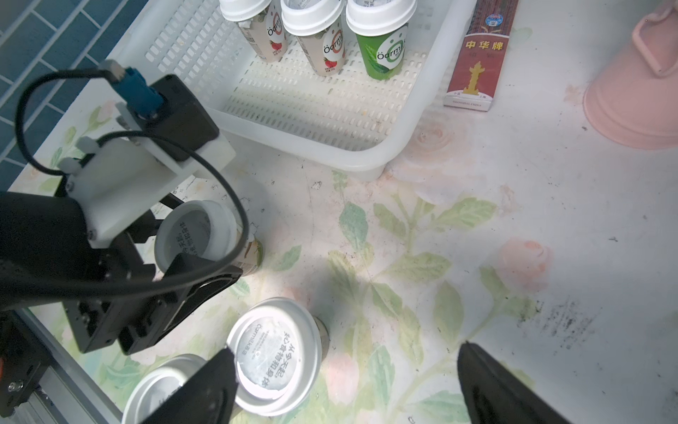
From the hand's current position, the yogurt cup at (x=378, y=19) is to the right.
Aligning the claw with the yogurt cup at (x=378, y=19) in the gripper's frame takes 3.2 centimetres to the right and 14.5 centimetres up.
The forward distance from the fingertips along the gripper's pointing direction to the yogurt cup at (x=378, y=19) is 22.3 centimetres.
